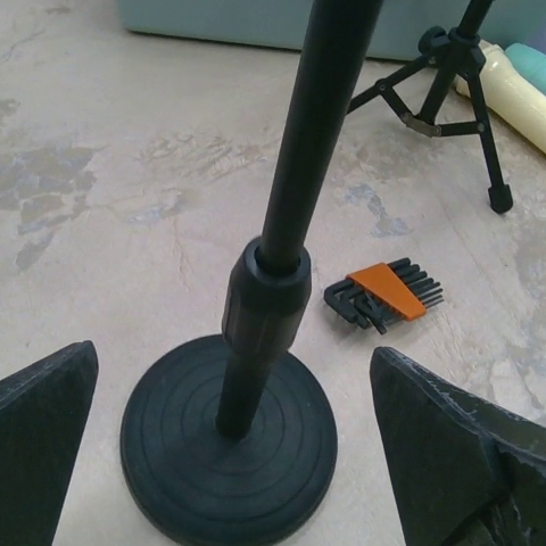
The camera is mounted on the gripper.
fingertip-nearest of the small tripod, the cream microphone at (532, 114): small tripod
